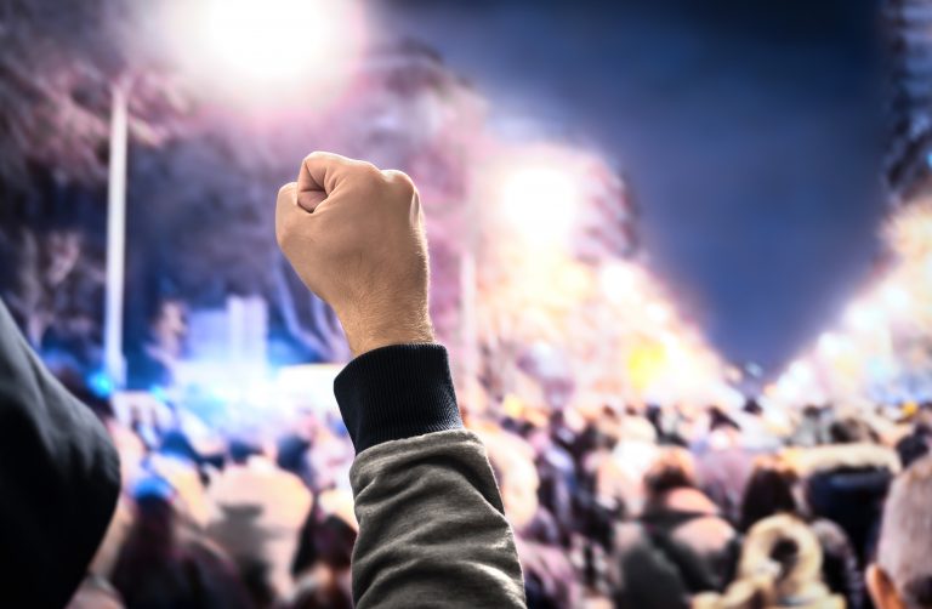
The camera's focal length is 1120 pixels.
The ribbed cuff near <397, 394> — how wide is it in reality? Reply in plain English.
Around 0.080 metres, I'd say.
Could you estimate how far the ribbed cuff near <397, 394> is from the camera? Reply in plain English.
Maybe 0.778 metres.
